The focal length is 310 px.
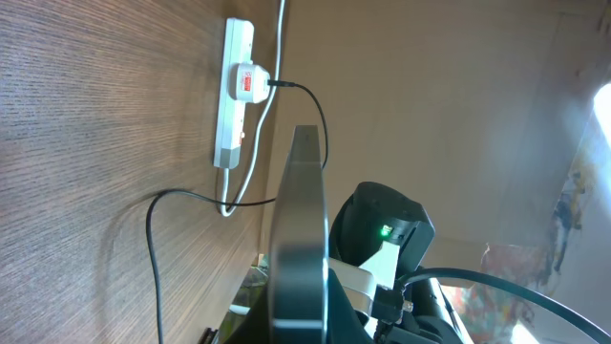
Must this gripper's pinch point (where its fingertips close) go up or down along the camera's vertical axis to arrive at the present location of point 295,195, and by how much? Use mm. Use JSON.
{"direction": "up", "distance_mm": 29}

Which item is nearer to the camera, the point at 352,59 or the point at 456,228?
the point at 352,59

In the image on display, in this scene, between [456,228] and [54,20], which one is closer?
[54,20]

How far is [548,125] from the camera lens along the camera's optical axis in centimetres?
77.8

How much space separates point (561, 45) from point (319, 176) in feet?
3.07

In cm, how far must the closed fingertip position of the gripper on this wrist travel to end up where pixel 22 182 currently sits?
17.2

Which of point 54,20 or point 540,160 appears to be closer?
point 54,20

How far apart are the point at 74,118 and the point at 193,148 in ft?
0.58

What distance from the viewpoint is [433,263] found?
891mm

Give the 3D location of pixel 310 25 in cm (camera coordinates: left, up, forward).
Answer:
(-1.1, 35.3, 73.8)

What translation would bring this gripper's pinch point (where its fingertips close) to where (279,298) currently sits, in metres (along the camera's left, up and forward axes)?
(0.004, 0.010, -0.036)

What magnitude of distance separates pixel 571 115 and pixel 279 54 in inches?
29.20

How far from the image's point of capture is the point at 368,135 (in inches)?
31.50

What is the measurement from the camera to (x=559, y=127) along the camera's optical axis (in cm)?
77.9

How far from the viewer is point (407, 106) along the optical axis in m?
0.78

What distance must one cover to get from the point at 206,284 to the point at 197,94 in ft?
1.04

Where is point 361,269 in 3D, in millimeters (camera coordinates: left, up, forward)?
(-30, -52, 166)

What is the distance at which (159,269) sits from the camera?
0.34 metres

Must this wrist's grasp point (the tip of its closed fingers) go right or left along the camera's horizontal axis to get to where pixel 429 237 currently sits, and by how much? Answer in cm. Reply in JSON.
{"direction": "right", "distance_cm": 9.8}

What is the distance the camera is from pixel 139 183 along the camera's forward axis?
27.4 cm

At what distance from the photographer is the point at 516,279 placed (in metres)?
2.46

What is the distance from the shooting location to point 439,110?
777mm

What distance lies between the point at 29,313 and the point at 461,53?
0.86 metres

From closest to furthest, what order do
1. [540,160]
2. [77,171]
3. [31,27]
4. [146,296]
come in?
[31,27], [77,171], [146,296], [540,160]

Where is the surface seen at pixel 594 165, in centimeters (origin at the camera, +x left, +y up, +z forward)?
(-208.3, 5.3, 221.3)

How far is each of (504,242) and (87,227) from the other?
0.98 metres

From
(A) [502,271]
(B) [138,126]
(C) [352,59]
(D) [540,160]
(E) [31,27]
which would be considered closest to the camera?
(E) [31,27]
